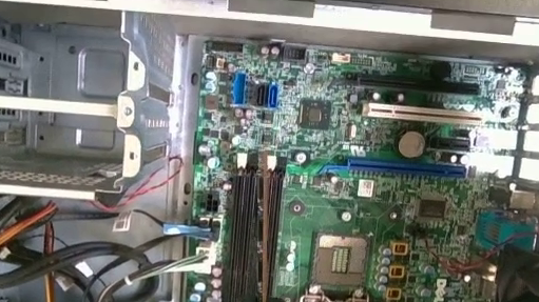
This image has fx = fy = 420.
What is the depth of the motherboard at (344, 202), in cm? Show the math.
True size ≈ 23.3 cm
Opposite edges: (193, 189), (504, 217)
Size in the image = sqrt((504 - 193)^2 + (217 - 189)^2) = 312 px
Distance from the camera = focal length * true size / size in the image = 420 * 23.3 / 312 = 31.4 cm
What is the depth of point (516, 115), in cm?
31.5
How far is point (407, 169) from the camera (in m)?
0.317
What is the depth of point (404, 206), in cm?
32.2
